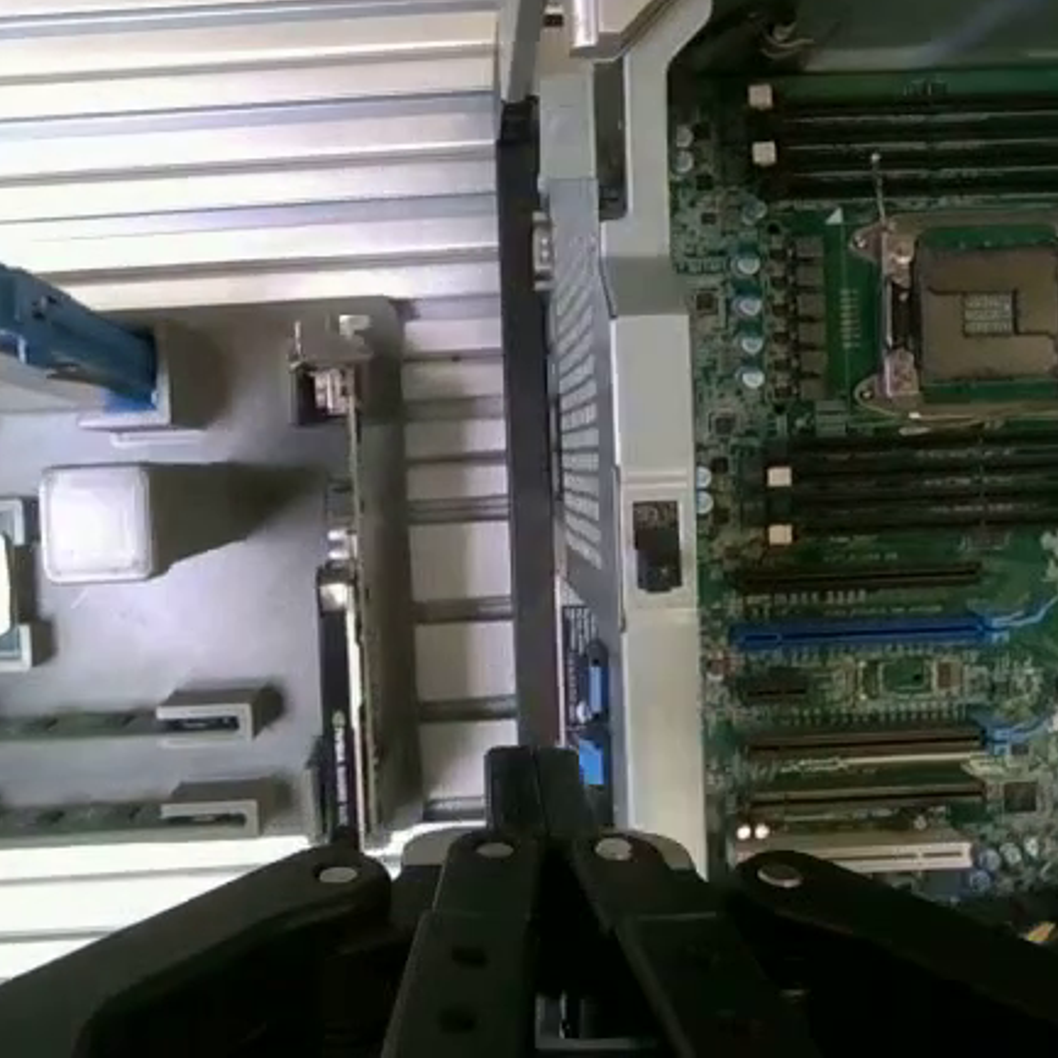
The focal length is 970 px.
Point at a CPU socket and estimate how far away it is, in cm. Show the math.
Pixel: (995, 301)
Opposite edges: (991, 213), (999, 400)
Span in the image = √((999 − 991)² + (400 − 213)²) = 187 px
Actual span ≈ 7.0 cm
Depth = focal length × actual span ÷ span in the image = 970 × 7.0 ÷ 187 = 36.3 cm
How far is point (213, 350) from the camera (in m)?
0.373
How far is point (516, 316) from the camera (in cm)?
36.0
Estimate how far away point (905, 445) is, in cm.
35.4
